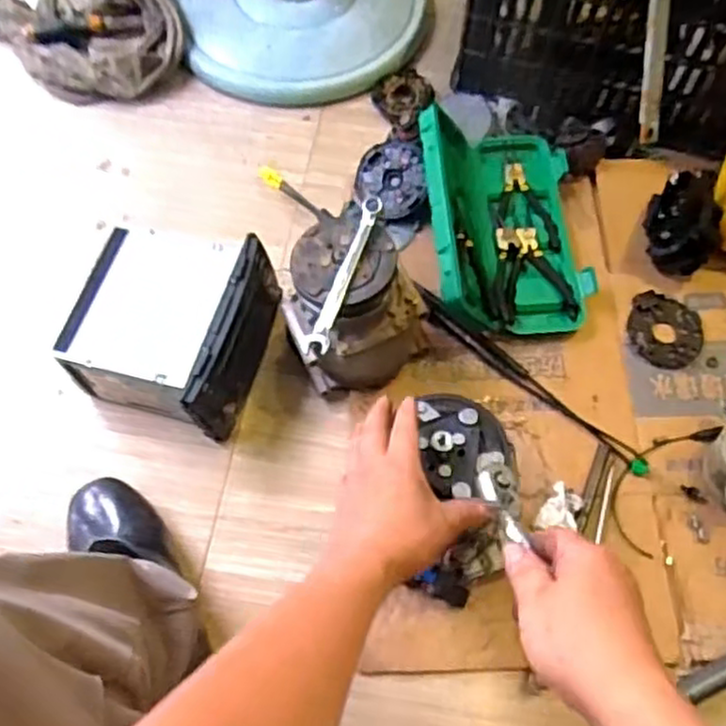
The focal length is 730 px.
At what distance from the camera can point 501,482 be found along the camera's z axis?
0.481 meters

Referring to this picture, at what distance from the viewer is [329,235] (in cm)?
72.6

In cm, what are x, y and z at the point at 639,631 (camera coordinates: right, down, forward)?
(13.9, 13.5, 36.8)

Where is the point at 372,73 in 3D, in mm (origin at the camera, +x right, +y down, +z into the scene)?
(15, -426, 1073)

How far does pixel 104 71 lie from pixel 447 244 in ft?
1.999

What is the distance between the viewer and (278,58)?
107.3cm

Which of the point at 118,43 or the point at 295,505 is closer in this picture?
the point at 295,505

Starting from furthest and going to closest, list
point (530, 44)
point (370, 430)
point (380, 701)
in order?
point (530, 44) > point (380, 701) > point (370, 430)

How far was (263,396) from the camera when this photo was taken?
0.881 meters

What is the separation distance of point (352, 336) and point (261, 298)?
14.3cm

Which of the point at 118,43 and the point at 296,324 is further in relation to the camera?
the point at 118,43

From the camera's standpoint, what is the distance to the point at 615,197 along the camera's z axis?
0.963 metres

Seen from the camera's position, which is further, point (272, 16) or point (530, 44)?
point (272, 16)

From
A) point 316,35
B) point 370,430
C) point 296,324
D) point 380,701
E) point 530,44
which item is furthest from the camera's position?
point 316,35

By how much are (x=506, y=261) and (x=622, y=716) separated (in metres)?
0.645

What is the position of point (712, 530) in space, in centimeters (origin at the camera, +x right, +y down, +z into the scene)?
(38.2, 18.4, 79.7)

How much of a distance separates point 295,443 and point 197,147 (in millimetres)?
480

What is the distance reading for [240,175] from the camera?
3.344 ft

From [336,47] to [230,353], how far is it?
0.532 meters

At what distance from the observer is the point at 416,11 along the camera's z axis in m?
1.119

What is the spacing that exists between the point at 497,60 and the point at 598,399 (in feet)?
1.629

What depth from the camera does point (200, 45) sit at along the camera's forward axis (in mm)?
1102

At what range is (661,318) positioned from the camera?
89.6cm
